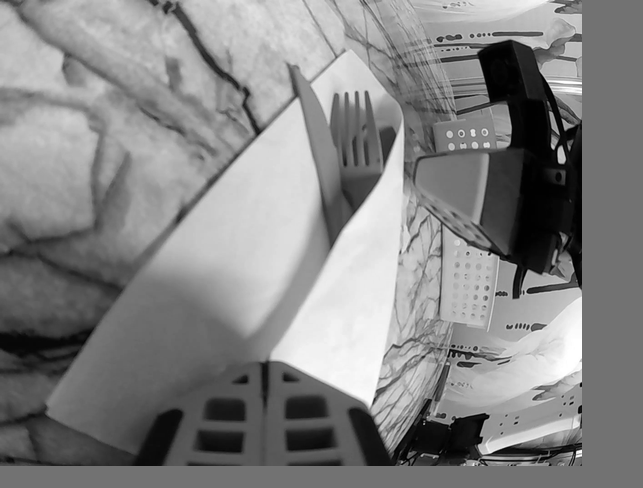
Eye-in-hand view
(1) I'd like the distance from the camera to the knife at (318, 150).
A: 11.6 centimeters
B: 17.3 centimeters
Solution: A
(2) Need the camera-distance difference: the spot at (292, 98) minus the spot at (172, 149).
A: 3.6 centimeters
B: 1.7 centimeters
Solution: A
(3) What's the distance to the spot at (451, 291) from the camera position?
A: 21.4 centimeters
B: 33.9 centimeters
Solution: B
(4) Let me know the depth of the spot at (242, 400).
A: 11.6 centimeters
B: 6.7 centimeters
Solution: B
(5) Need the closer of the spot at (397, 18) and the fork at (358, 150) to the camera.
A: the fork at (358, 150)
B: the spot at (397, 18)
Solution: A
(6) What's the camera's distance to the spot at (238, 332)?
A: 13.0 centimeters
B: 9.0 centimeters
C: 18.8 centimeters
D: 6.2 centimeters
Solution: B
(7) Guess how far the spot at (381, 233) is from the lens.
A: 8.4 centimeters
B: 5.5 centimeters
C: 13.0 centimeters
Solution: C
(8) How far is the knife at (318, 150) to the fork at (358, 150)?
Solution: 1.8 centimeters.
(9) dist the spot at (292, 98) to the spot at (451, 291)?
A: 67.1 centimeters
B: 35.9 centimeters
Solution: B
